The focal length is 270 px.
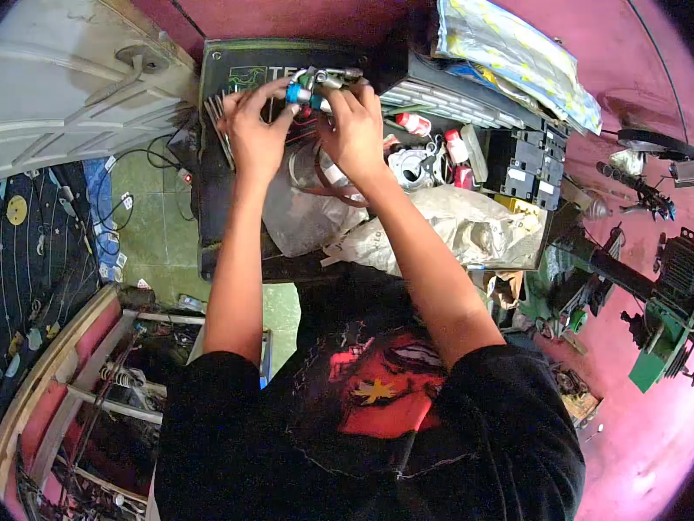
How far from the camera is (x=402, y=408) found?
0.22 metres

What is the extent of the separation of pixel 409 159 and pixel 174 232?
1203 mm

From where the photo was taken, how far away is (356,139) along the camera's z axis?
314mm

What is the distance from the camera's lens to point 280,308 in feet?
4.78

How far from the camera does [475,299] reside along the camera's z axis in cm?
30.9

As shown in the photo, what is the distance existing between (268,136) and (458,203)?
36.2 cm

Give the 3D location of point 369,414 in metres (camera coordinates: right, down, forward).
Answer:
(0.024, 0.151, 0.231)

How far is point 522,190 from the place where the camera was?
535 mm

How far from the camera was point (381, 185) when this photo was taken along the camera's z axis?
0.34m

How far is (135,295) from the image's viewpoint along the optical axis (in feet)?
3.73

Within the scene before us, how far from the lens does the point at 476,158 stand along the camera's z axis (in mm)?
508

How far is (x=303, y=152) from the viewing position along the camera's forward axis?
18.67 inches

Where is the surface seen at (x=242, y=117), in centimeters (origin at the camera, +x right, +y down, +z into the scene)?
(-12.3, -17.3, 27.1)

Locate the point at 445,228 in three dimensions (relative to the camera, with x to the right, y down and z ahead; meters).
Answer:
(0.210, -0.069, 0.542)
